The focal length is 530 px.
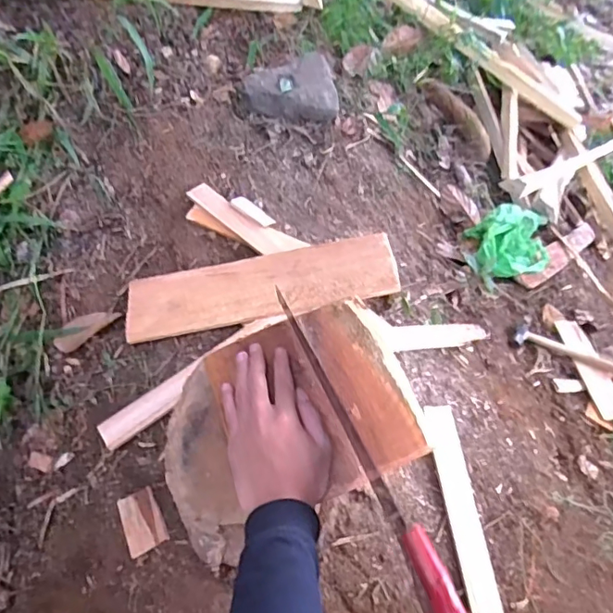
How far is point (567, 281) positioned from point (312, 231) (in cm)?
55.5

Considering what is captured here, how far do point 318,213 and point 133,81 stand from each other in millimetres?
402

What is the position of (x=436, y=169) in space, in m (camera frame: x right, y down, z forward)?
(0.273, -0.286, 1.120)

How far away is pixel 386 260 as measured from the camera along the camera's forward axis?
2.523ft

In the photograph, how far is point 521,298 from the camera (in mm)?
1020

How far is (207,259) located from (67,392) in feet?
0.929

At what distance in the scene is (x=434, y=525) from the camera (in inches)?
25.56

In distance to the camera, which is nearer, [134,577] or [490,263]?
[134,577]

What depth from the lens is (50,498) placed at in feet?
2.352

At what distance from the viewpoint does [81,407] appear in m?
0.762

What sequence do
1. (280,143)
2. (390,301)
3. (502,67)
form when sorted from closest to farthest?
(390,301) < (280,143) < (502,67)

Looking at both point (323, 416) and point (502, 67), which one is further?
point (502, 67)

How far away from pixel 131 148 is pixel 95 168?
0.067m

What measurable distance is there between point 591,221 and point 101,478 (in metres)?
1.107

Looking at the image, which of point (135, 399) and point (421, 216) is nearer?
point (135, 399)

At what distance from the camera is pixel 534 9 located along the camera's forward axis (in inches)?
65.72

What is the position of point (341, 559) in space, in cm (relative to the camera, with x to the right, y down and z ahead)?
(4.0, 29.3, 61.7)

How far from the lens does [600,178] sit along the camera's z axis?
113.4 centimetres

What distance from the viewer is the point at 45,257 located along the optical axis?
860mm

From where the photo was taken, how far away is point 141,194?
88.7 cm

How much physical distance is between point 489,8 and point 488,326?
3.041 ft

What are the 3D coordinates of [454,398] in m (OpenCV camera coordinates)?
(0.209, 0.130, 0.755)

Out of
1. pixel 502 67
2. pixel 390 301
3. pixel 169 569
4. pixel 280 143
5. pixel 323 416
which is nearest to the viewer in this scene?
pixel 323 416
